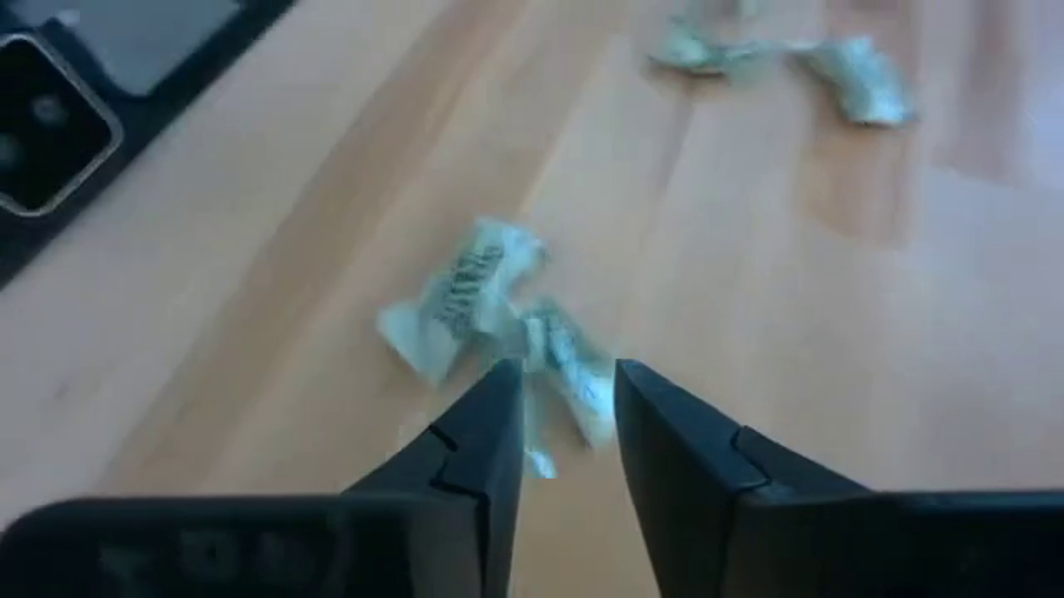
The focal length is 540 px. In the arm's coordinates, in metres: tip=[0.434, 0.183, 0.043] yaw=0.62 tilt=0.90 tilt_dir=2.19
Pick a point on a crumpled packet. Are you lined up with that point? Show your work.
Crumpled packet: at (574, 369)
Spot straight below the gripper: (569, 456)
Offset right in the image ≈ 0.001 m
Offset up in the image ≈ 0.019 m
Image right, in the arm's axes = (cos(yaw), sin(yaw)) = (cos(0.62), sin(0.62)) = (0.814, 0.581)
Image up, in the arm's axes = (-sin(yaw), cos(yaw)) = (-0.581, 0.814)
Move = offset right × image right + offset up × image up = 0.001 × (0.814, 0.581) + 0.019 × (-0.581, 0.814) = (-0.010, 0.016) m
New position = tip + move = (0.434, 0.183) + (-0.010, 0.016) = (0.424, 0.199) m
Length of the move = √((-0.010)² + 0.016²) = 0.019 m
Lined up (within 0.02 m)? 0.019 < 0.02, so yes
